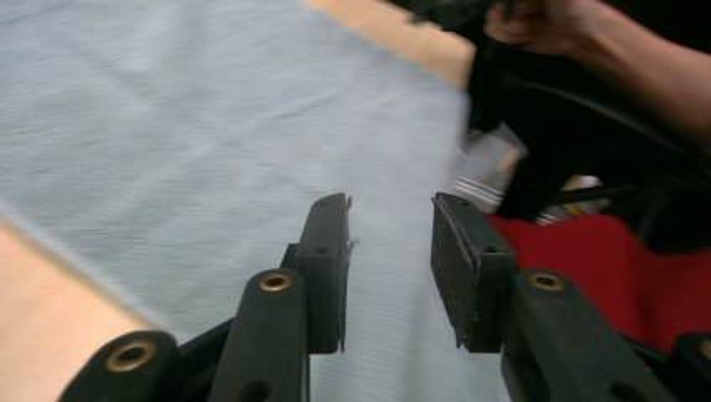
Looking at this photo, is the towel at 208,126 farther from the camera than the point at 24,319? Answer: Yes.
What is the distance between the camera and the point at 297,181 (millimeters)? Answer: ~223 millimeters.
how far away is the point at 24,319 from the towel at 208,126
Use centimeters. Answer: ~13.5 centimeters.
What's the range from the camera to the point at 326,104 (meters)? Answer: ~0.287 meters.
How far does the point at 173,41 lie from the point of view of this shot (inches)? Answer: ~10.9 inches.
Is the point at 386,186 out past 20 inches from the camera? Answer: No.
